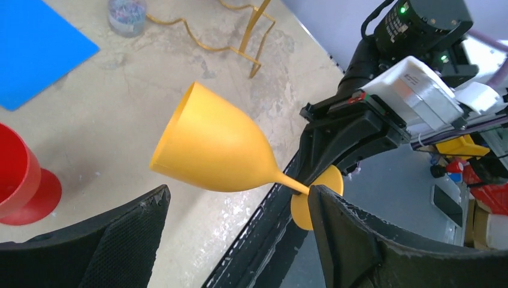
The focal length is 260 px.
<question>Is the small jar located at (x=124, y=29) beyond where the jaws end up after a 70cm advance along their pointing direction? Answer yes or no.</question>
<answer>no</answer>
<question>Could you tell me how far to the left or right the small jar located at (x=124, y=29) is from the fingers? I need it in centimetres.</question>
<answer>left by 22.1cm</answer>
